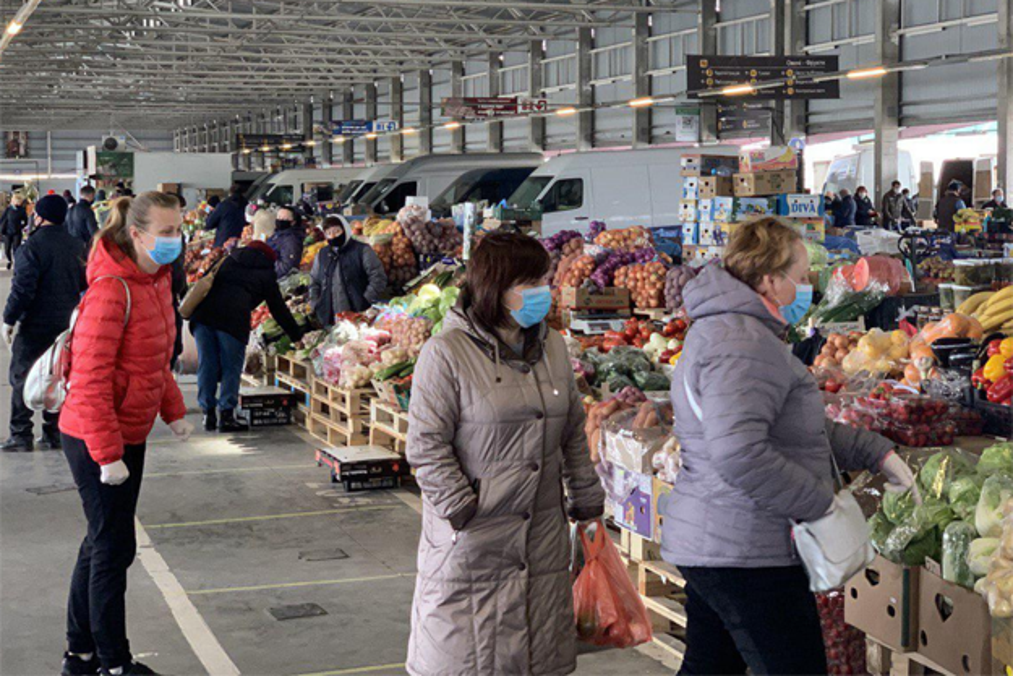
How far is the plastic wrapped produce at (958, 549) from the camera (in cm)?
355.1
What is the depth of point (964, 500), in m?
3.771
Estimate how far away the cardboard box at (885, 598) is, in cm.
373.0
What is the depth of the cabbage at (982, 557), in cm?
343.6
